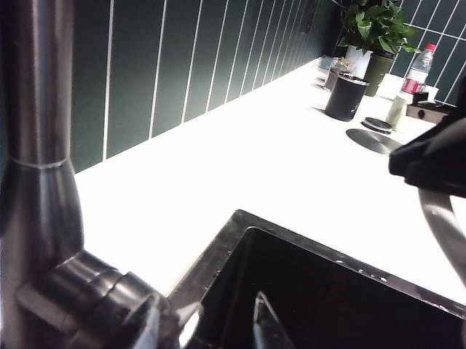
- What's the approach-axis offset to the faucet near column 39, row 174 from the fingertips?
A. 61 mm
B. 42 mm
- A
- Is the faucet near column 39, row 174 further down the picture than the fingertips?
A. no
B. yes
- A
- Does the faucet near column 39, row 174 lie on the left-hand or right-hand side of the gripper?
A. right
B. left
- B
